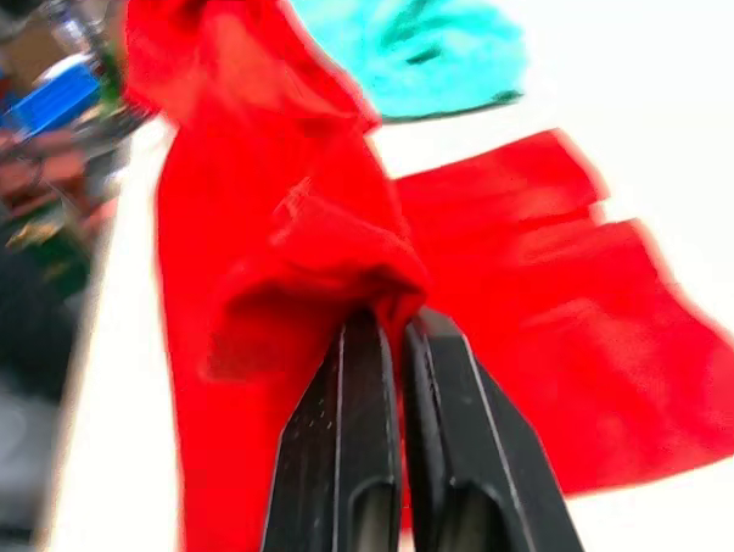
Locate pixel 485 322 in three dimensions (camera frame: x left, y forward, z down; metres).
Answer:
(-0.052, 0.211, 0.020)

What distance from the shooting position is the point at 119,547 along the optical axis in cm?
19.9

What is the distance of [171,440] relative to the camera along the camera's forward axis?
0.745 ft

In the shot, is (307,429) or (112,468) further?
(112,468)

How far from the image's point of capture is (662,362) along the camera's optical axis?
0.183m

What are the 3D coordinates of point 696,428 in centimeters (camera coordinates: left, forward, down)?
(-11.5, 16.6, 5.3)

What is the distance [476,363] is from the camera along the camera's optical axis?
0.232 ft

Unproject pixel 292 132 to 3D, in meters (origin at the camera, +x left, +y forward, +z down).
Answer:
(0.020, 0.127, -0.038)

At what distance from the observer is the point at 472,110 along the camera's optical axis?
1.187 ft

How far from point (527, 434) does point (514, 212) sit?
0.675 ft

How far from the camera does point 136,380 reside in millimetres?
261

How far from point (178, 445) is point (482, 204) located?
19.3 cm

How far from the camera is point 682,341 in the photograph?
188 millimetres

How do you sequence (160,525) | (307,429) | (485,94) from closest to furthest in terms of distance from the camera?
(307,429) → (160,525) → (485,94)

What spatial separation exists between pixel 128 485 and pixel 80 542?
0.088ft

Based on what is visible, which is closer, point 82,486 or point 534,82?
point 82,486

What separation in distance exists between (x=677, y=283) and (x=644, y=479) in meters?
0.097

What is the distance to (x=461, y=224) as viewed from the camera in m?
0.255

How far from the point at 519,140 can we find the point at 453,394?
279 mm

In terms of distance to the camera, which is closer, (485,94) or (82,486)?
(82,486)

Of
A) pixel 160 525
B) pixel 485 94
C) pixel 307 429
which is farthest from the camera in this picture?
pixel 485 94

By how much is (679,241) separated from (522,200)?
0.254 ft

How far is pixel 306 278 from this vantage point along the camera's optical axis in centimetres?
8.0
